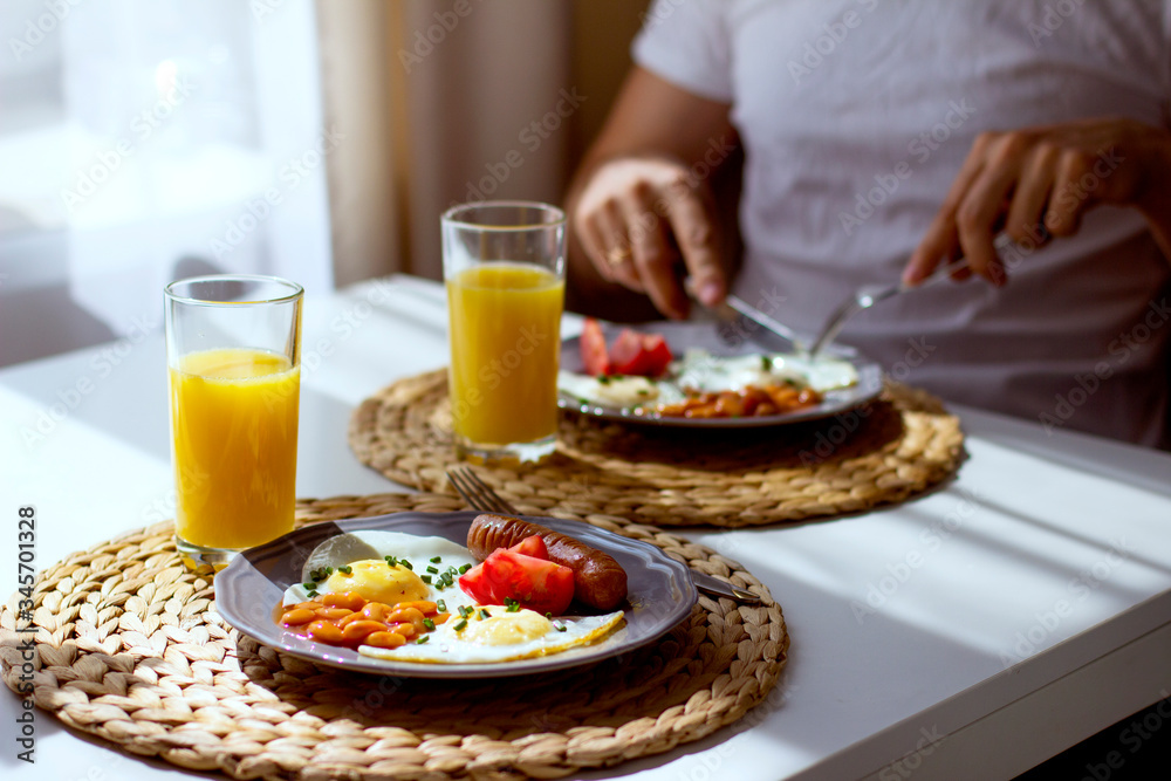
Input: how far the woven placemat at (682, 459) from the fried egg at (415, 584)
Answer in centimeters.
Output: Roughly 31cm.
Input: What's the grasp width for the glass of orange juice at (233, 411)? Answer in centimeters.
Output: Roughly 6cm.
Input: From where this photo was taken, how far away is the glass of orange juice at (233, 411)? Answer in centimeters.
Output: Roughly 90cm.
